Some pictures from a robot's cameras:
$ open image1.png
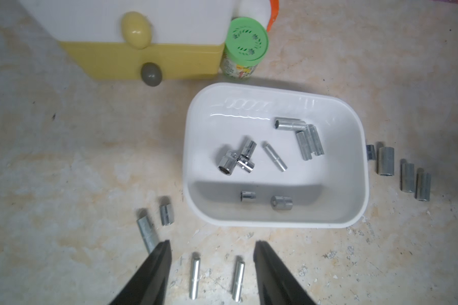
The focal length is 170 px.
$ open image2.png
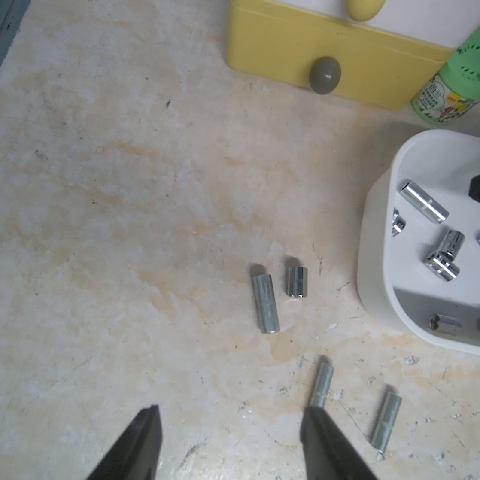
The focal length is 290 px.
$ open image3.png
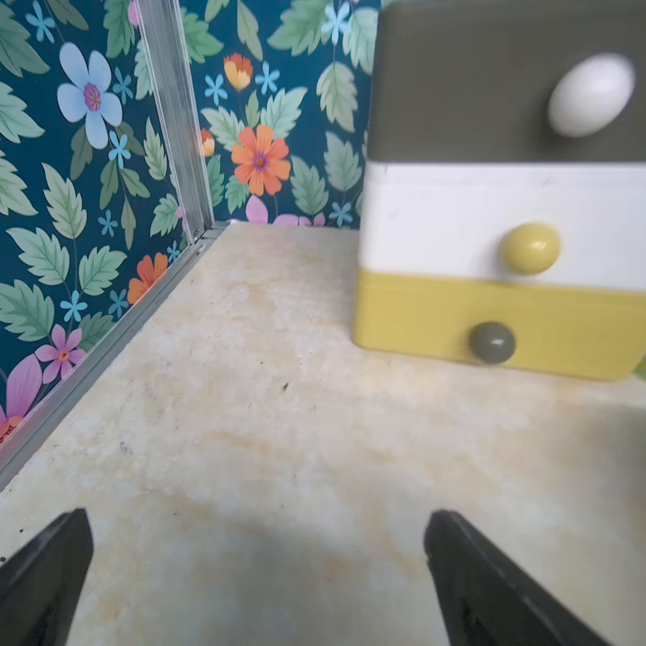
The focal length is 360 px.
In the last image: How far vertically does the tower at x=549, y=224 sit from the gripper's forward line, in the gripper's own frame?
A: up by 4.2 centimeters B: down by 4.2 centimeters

A

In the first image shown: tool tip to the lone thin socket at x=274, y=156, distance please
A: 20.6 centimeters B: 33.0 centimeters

A

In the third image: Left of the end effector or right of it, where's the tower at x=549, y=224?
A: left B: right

B

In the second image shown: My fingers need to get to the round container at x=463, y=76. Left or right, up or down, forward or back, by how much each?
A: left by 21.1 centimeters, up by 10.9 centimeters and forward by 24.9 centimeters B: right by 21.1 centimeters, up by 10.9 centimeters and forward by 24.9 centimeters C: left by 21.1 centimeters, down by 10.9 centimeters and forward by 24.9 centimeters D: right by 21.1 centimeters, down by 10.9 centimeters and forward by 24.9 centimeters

B

